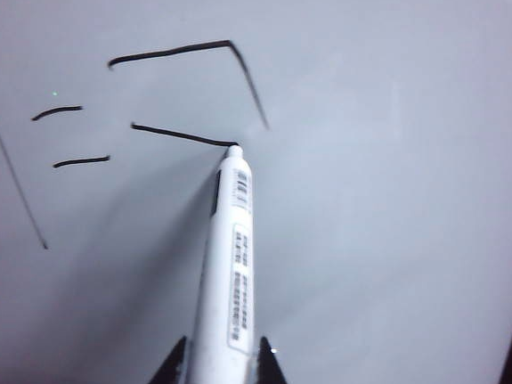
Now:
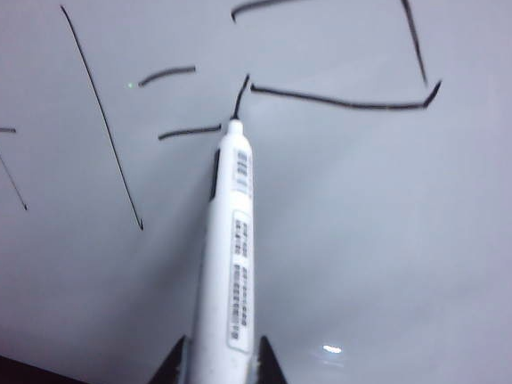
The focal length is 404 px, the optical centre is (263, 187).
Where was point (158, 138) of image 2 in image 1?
[54, 166]
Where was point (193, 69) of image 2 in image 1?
[80, 108]
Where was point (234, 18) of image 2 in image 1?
[110, 68]
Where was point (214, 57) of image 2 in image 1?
[97, 99]
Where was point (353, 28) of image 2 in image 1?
[207, 82]
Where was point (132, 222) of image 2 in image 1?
[35, 242]
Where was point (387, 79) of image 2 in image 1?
[238, 123]
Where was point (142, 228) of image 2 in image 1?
[46, 248]
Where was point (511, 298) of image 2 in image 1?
[357, 297]
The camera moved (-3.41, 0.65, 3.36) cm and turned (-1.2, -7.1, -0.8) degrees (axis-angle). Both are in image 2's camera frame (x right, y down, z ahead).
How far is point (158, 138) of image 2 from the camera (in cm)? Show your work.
Match in image 1: (54, 166)
Lens distortion: small
Corrected for the turn = (54, 166) rotated by (1.2, 7.1, 0.8) degrees = (114, 156)
Disparity in x = 114 - 158 = -44 px
Pixels from centre = 114 - 263 = -149 px
Depth = (focal length × move right - pixels from centre × move ahead) / disparity = (404 × (-3.41) - (-149) × 3.36) / (-44) = (-1377.64 - (-500.64)) / (-44) = -877 / (-44) = 19.9 cm
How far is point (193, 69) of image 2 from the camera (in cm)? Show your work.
Match in image 1: (80, 108)
Lens distortion: small
Corrected for the turn = (80, 108) rotated by (1.2, 7.1, 0.8) degrees = (138, 101)
Disparity in x = 138 - 193 = -55 px
Pixels from centre = 138 - 263 = -125 px
Depth = (focal length × move right - pixels from centre × move ahead) / disparity = (404 × (-3.41) - (-125) × 3.36) / (-55) = (-1377.64 - (-420)) / (-55) = -957.64 / (-55) = 17.4 cm
